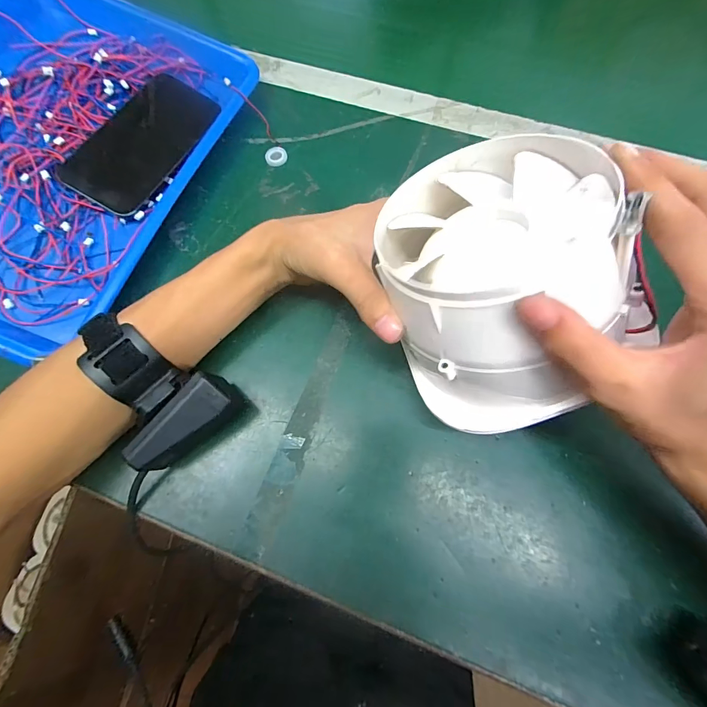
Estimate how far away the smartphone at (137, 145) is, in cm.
34.0
